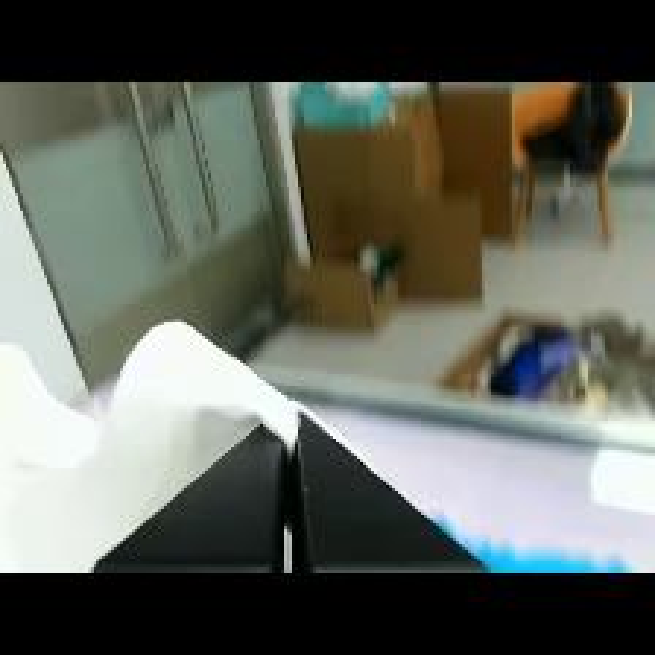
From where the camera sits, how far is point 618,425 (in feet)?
3.500

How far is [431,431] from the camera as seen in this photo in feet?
3.812

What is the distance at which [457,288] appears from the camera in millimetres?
2890

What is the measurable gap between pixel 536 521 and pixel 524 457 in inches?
6.17

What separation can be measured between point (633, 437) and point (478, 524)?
1.020 feet

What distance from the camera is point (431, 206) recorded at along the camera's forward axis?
2.767 metres

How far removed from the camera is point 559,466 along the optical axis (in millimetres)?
1030

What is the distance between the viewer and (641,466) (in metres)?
1.003

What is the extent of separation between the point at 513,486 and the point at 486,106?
8.140 ft

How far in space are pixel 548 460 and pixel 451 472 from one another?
15.0 centimetres

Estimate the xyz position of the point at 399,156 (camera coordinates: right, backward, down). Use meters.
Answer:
(0.466, -2.722, -0.838)

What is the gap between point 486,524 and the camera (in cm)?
93.2

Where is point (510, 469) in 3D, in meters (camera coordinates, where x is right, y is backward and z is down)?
(0.349, -1.035, 0.165)

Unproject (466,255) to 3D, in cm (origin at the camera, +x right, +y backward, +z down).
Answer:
(76.3, -281.1, -44.8)

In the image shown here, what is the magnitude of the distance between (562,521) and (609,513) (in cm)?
6.6

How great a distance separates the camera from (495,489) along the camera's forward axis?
0.997m

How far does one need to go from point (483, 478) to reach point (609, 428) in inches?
8.83

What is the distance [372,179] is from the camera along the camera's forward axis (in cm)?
279.6
